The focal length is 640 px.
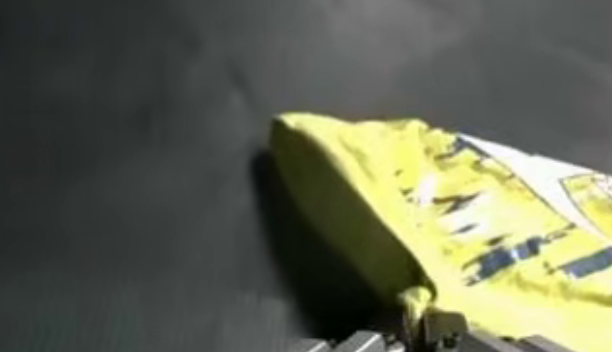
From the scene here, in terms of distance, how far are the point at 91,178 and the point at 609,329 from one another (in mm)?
224

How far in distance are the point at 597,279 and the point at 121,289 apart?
0.203m

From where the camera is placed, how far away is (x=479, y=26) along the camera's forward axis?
0.414m

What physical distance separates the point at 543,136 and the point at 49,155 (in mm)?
263

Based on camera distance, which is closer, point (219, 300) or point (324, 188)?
point (219, 300)

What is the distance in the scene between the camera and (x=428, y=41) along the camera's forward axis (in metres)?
0.379

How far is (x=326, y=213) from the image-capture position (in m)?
0.266

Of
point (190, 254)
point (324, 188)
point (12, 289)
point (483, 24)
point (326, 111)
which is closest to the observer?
point (12, 289)

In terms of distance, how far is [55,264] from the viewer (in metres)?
0.214

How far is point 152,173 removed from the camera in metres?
0.249

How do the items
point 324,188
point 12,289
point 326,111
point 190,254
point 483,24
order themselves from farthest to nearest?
point 483,24 → point 326,111 → point 324,188 → point 190,254 → point 12,289

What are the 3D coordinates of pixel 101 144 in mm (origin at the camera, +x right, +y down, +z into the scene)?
(-75, -12, 249)

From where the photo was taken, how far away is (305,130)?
0.269 m

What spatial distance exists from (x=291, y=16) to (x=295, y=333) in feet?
0.599

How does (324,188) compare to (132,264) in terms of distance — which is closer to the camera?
(132,264)

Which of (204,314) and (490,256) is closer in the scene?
(204,314)

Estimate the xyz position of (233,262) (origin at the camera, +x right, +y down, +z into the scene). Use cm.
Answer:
(-2.6, 3.1, 23.7)

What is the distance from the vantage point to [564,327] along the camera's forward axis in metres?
0.264

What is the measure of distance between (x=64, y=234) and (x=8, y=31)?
9.7 cm

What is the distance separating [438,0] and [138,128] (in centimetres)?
23.8

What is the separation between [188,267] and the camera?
0.230 m

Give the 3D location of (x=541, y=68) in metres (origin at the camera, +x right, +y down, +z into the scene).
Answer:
(0.158, -0.072, 0.411)

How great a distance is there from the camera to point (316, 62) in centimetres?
32.7
